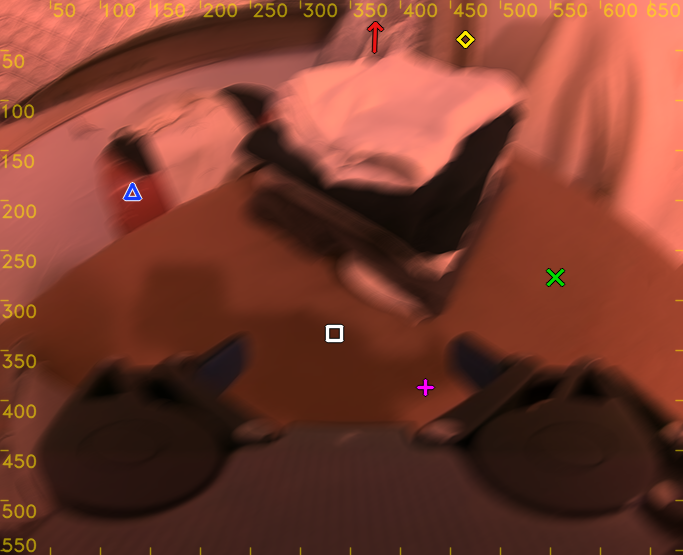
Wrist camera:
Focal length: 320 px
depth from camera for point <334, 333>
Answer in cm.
Roughly 34.8 centimeters
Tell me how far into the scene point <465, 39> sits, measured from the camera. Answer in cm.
Roughly 87.6 centimeters
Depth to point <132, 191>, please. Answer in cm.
Roughly 45.5 centimeters
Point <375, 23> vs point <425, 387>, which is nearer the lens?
Point <425, 387>
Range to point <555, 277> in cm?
Roughly 39.9 centimeters
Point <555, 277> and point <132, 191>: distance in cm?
Roughly 70.7 centimeters
